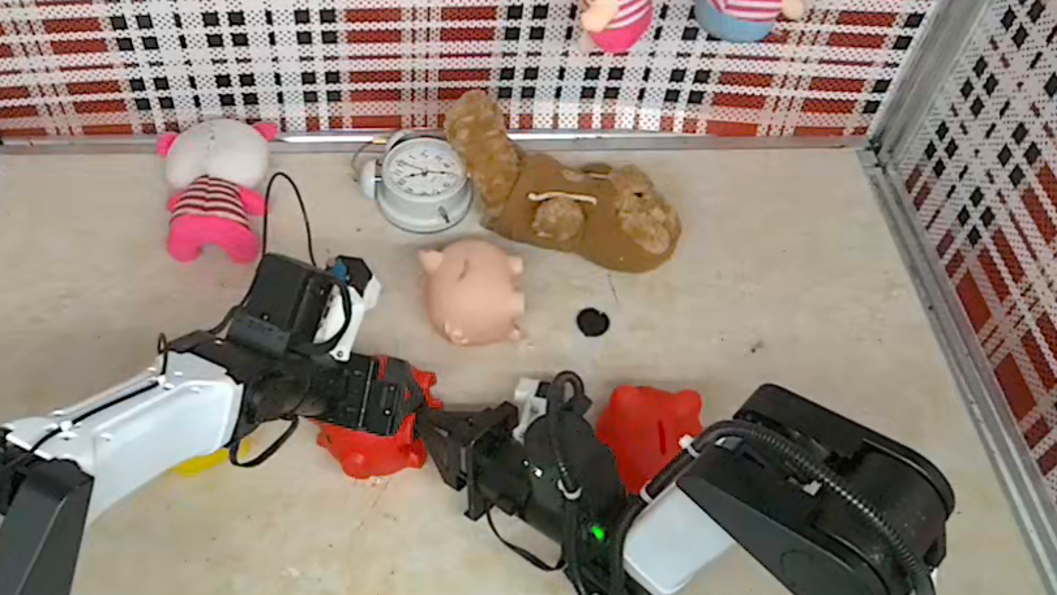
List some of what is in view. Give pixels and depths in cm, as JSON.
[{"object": "brown teddy bear", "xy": [602, 214], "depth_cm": 104.1}, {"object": "pink white plush pig", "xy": [214, 204], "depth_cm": 107.8}, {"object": "white alarm clock", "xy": [416, 182], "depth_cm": 114.2}]
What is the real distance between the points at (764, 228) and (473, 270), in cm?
41.0
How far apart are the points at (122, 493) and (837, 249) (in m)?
0.900
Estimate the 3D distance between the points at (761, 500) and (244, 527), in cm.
53.1
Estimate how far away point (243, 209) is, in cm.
110.0
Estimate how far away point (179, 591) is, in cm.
88.3
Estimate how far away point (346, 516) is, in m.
0.924
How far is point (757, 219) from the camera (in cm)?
117.5
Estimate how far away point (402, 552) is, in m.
0.898
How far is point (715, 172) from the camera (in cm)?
121.3
